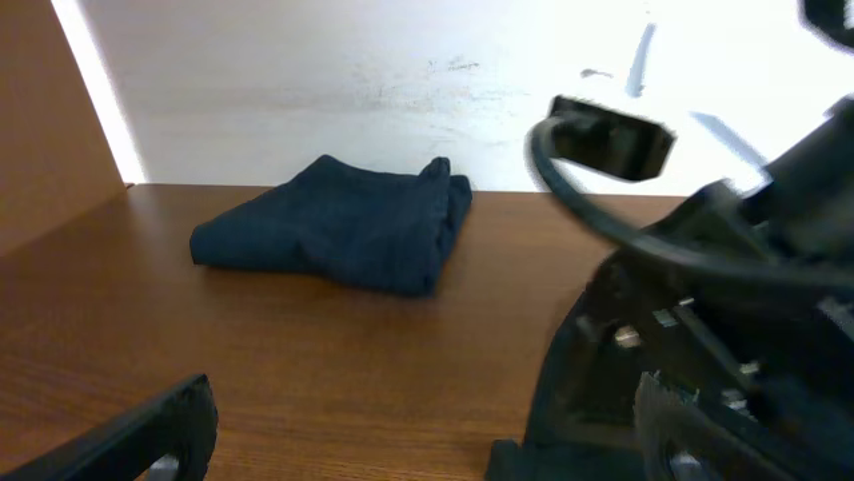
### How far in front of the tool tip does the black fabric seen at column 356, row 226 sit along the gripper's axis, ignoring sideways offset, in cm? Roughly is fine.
36

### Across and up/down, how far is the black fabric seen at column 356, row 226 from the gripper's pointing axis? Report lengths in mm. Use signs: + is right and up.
-78, -122

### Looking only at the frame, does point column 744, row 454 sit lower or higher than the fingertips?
lower

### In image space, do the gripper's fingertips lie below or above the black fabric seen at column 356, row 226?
below

